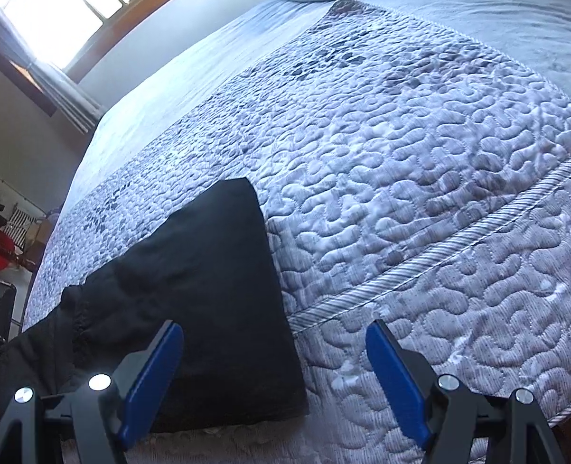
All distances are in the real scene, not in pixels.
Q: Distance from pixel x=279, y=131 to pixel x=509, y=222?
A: around 0.306 m
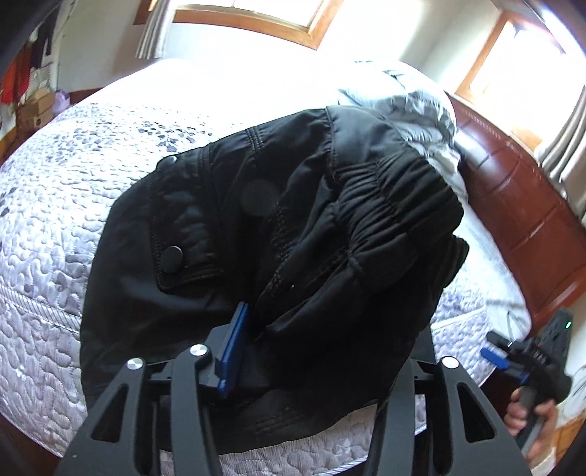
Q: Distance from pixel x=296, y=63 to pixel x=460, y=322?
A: around 2.118 m
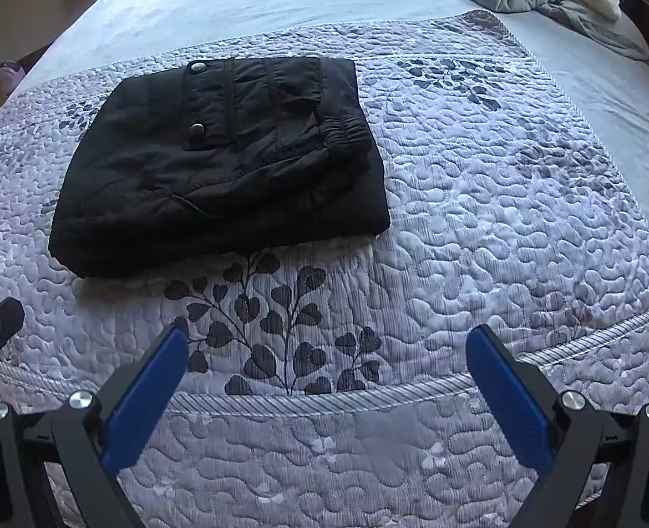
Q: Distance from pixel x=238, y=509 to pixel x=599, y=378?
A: around 0.349 m
